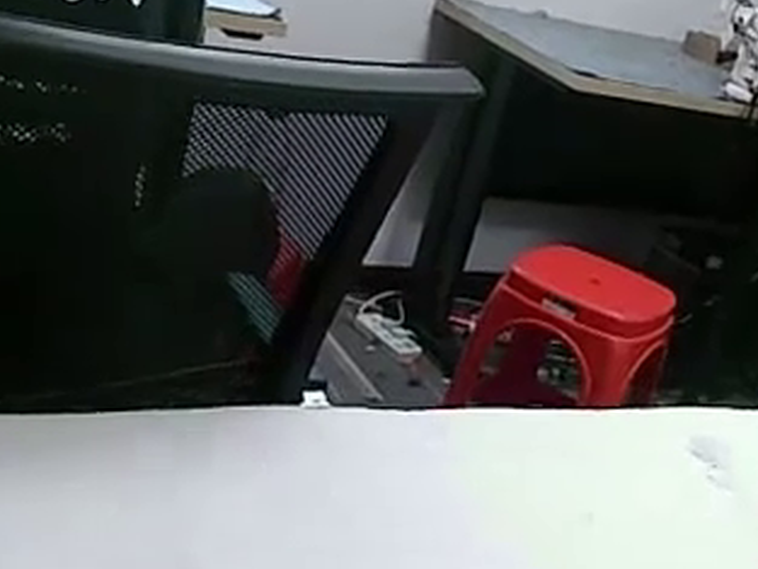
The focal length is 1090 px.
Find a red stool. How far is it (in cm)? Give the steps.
Position in the image: (575, 296)
Endpoints: (475, 325), (672, 325)
Size in pixels = 672 - 475 = 197 px
True size ≈ 30.9 cm
Distance from the camera = focal length * true size / size in pixels = 1090 * 30.9 / 197 = 171.0 cm
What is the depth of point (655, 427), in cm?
67.9
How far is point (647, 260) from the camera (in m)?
2.31
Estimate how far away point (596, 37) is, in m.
2.11
